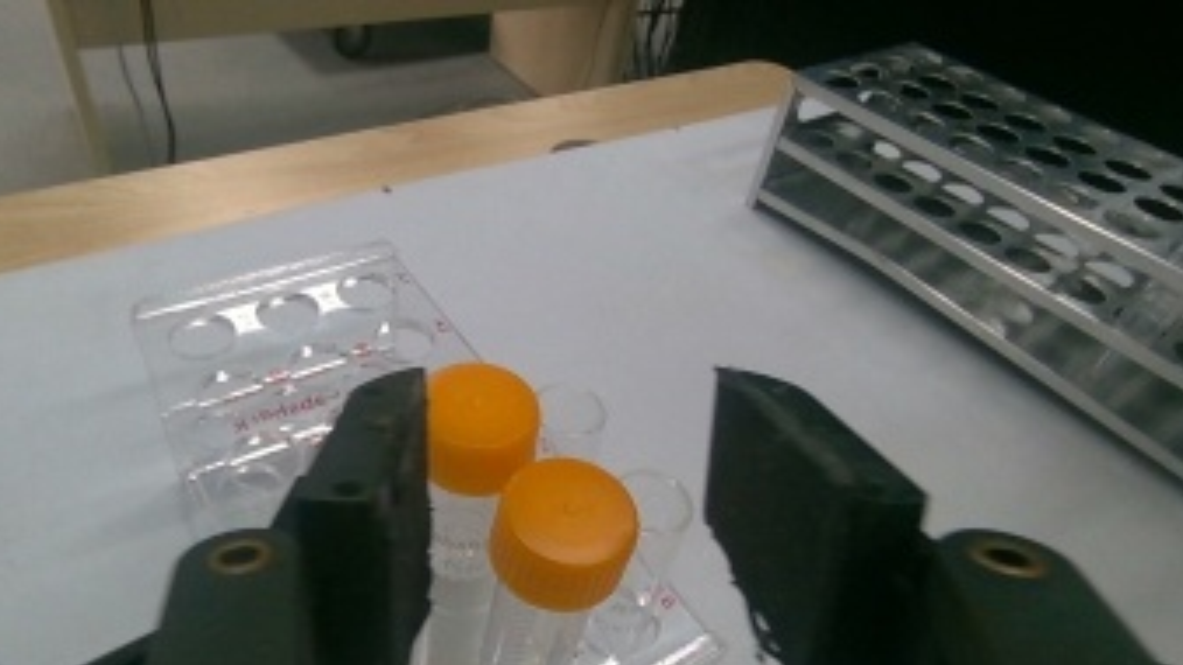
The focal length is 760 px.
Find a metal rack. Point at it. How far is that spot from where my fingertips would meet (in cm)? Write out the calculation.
Where the fingertips would meet: pixel (557, 470), depth: about 11.4 cm
Metal rack: pixel (964, 148), depth: about 33.1 cm
Forward = object depth - fingertip depth = 33.1 - 11.4 = 21.7 cm
Right of the fingertips: about 19.7 cm
Down from the fingertips: about -12.7 cm
Distance = sqrt(forward^2 + right^2 + down^2) = sqrt(21.7^2 + 19.7^2 + (-12.7)^2) = 31.9 cm
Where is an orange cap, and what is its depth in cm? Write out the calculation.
Pixel: (561, 537)
Edges: (539, 606), (587, 464)
Size in the image = sqrt((587 - 539)^2 + (606 - 464)^2) = 150 px
True size: about 2.2 cm
Depth = focal length * true size / size in the image = 760 * 2.2 / 150 = 11.1 cm
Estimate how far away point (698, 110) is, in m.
0.539
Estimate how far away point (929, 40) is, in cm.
100.7
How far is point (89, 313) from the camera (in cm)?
30.7
